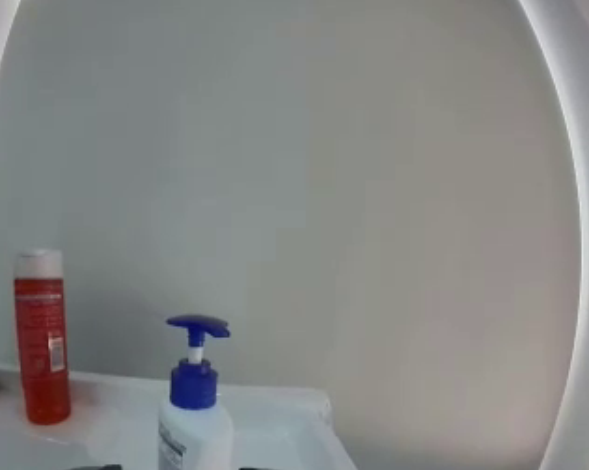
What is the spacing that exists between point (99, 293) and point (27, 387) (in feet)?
0.82

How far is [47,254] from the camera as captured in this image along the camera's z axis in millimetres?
223

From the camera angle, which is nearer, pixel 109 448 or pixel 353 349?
pixel 109 448

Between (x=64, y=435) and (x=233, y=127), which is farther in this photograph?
(x=233, y=127)

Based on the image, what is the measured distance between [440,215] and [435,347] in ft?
0.80

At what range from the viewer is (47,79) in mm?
469

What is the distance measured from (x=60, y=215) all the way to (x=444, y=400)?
0.85 m

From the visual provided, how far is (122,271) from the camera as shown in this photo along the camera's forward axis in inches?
17.09

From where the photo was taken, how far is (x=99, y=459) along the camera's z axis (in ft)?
0.55

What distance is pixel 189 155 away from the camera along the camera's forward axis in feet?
1.61

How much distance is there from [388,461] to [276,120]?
2.255ft

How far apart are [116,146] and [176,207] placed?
0.17m

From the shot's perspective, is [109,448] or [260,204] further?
[260,204]

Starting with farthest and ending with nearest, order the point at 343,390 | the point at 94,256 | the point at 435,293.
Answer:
the point at 435,293 > the point at 343,390 > the point at 94,256

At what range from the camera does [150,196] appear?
0.47m

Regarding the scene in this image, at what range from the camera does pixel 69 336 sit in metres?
0.39

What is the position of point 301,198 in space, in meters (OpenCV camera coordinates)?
(0.012, -0.062, 0.516)

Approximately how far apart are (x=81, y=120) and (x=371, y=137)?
553 mm

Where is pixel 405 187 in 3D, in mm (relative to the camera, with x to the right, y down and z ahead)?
(204, -91, 561)

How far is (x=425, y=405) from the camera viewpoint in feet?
1.69

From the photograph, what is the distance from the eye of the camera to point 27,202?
417mm

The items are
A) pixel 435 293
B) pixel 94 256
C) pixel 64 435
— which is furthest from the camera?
pixel 435 293

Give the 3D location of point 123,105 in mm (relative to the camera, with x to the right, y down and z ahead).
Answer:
(-301, -273, 486)
